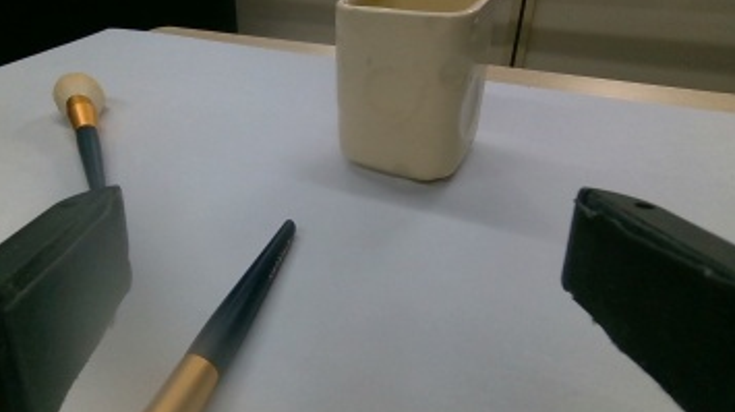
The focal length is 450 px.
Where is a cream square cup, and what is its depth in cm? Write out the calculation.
Position in the image: (408, 79)
Edge pixels: (338, 75), (482, 84)
Apparent size = sqrt((482 - 338)^2 + (84 - 75)^2) = 144 px
Actual size: about 8.9 cm
Distance = focal length * actual size / apparent size = 450 * 8.9 / 144 = 27.8 cm
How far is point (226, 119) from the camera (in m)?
0.392
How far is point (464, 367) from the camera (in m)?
0.183
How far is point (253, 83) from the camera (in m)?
0.459
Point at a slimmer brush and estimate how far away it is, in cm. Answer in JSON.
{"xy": [222, 328], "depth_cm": 19.1}
